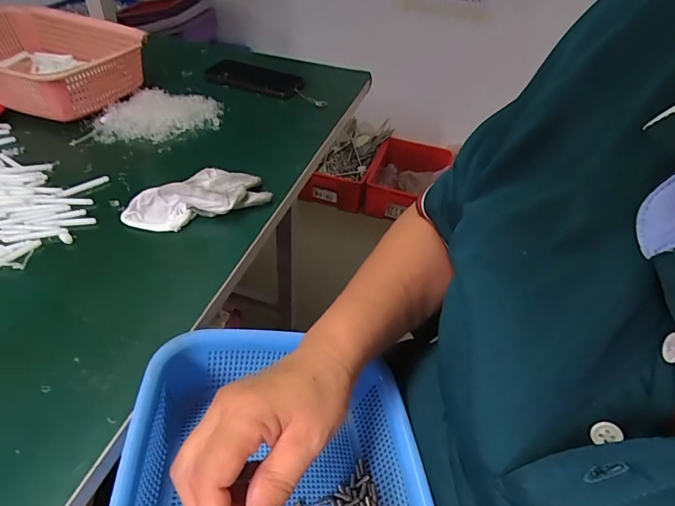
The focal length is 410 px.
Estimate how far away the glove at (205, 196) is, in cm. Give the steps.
Edges: (121, 222), (260, 178)
Real size across the line of sight: about 16.1 cm
Size in pixels = sqrt((260 - 121)^2 + (222 - 178)^2) = 146 px
Depth = focal length * real size / size in pixels = 410 * 16.1 / 146 = 45.2 cm
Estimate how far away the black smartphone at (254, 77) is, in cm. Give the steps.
Edges: (208, 68), (301, 90)
Real size across the line of sight: about 15.9 cm
Size in pixels = sqrt((301 - 208)^2 + (90 - 68)^2) = 96 px
Depth = focal length * real size / size in pixels = 410 * 15.9 / 96 = 67.9 cm
